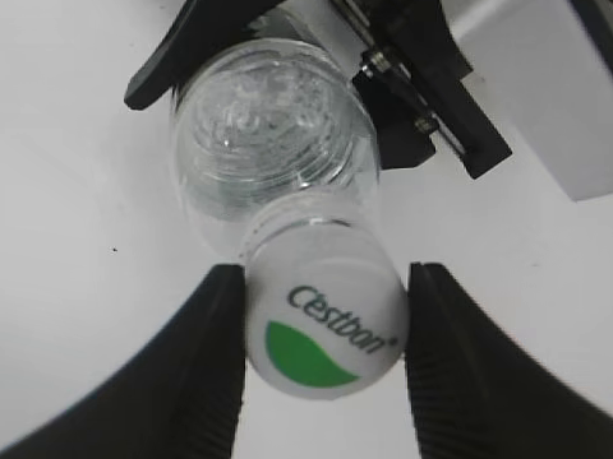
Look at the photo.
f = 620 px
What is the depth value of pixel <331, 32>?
0.283 metres
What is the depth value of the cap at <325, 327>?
0.121 metres
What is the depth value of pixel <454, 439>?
0.089 metres
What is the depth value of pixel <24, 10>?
0.257 metres
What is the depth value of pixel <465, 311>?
0.098 metres
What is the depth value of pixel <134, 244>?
0.321 metres
